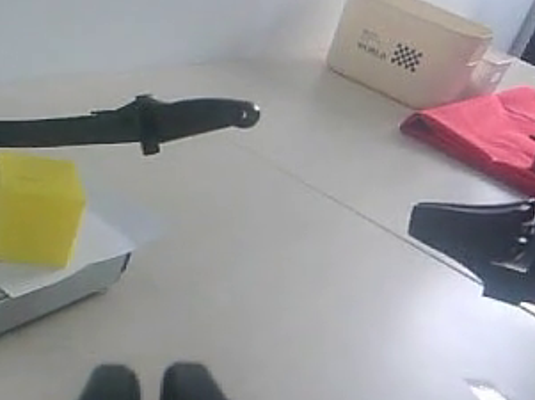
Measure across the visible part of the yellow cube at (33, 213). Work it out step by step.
Actual size ≈ 8.1 cm
Edge pixels: (27, 262), (40, 157)
Apparent size = √((40 - 27)² + (262 - 157)²) = 106 px
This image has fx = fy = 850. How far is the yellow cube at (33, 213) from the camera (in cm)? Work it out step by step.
Distance from the camera = focal length · actual size / apparent size = 850 · 8.1 / 106 = 65.0 cm
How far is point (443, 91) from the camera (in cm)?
153.4
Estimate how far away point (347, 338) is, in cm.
75.7
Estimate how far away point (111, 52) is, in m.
1.157
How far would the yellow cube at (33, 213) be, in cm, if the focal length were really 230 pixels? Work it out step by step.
Distance from the camera = focal length · actual size / apparent size = 230 · 8.1 / 106 = 17.6 cm
